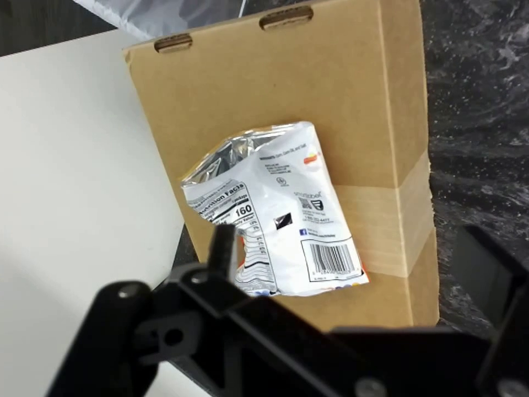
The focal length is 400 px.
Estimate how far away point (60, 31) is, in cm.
185.3
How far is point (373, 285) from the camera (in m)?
0.32
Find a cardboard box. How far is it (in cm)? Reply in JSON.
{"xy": [318, 62], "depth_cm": 25.2}
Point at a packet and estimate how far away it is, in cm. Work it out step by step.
Pixel: (257, 186)
Edge pixels: (239, 134), (296, 295)
Size in the image = √((296 − 239)² + (295 − 134)²) = 171 px
Real size ≈ 13.6 cm
Depth = focal length × real size ÷ size in the image = 400 × 13.6 ÷ 171 = 31.8 cm
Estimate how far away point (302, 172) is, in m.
0.28
